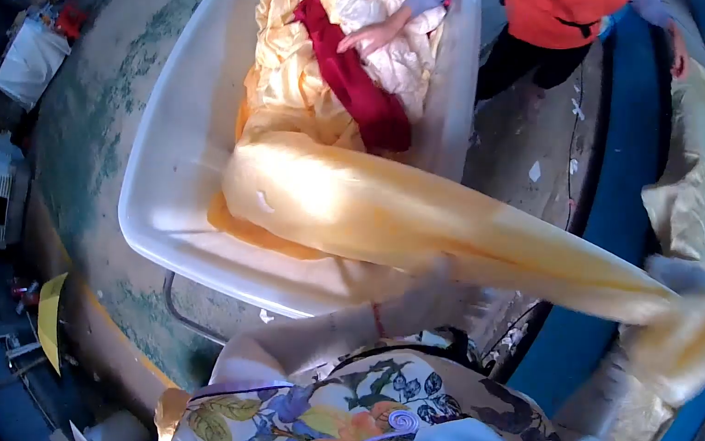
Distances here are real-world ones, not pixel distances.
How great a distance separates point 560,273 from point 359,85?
62.3 centimetres

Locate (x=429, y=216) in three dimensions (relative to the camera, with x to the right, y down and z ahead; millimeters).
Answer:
(86, -4, 311)

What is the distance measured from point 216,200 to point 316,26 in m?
0.664

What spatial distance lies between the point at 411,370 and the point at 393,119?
588mm

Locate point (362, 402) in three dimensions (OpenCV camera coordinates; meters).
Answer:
(0.007, 0.162, 0.214)

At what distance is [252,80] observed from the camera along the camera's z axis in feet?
2.797

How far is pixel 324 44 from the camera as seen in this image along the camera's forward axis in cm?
74.1

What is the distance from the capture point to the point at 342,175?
402 mm

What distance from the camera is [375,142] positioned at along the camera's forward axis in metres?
0.674

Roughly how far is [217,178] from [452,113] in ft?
2.431

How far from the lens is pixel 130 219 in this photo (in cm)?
55.2

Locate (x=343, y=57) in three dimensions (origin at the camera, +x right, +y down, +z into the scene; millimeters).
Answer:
(-28, -440, 679)

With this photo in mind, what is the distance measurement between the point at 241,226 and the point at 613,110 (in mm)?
1987

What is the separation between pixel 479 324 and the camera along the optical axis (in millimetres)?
1297

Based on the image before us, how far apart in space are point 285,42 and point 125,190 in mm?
654

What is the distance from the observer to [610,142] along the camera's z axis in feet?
3.329

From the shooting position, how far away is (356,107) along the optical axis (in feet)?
2.130

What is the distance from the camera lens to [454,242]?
0.302m
